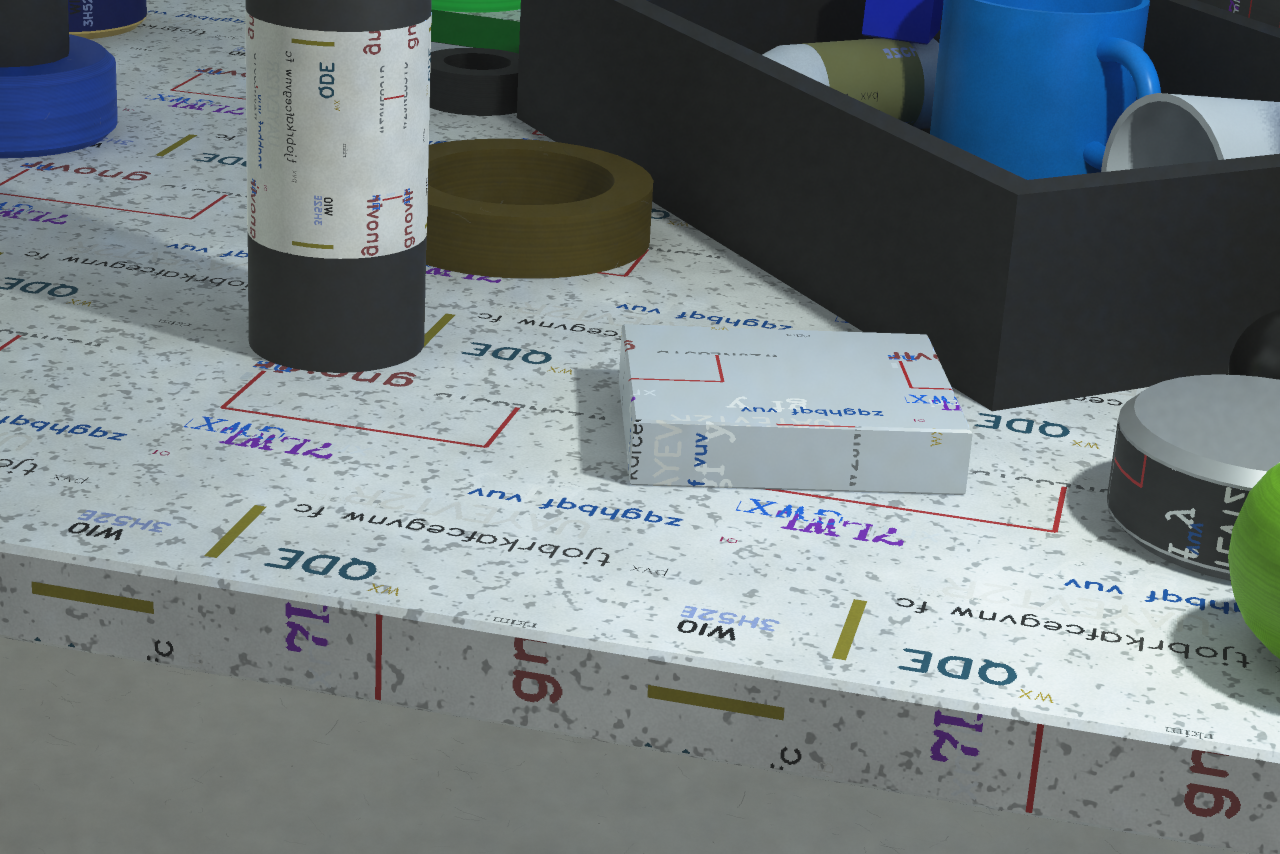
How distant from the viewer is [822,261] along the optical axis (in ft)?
2.869

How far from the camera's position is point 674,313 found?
2.832 feet

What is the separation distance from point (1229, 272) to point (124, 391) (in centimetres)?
37.5

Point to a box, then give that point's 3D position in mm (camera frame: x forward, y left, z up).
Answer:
(790, 411), at (723, -46, 5)

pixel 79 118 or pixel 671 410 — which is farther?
pixel 79 118

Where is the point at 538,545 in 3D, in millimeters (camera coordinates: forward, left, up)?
(676, 29, -34)

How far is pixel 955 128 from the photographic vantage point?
3.361 feet

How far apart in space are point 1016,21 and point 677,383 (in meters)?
0.329

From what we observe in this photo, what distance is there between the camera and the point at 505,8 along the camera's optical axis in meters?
1.301

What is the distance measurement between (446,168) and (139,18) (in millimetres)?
332

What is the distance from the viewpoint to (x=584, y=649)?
624mm

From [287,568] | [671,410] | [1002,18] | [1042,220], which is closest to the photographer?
[287,568]

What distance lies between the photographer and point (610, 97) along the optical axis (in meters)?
1.011

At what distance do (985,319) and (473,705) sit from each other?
0.244 meters

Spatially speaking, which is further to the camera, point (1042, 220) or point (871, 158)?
point (871, 158)

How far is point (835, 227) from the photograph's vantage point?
86.3 cm

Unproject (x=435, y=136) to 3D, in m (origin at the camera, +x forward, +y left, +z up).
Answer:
(1.063, 0.091, 0.130)

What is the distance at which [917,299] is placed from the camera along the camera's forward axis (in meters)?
0.822
